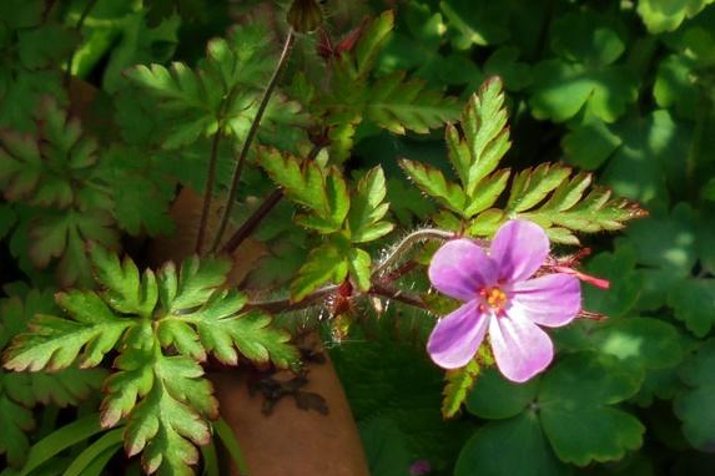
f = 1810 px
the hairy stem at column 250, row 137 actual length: 3.5 cm.
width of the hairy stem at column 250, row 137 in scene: 0.1 cm.
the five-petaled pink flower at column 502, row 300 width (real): 2.1 cm.
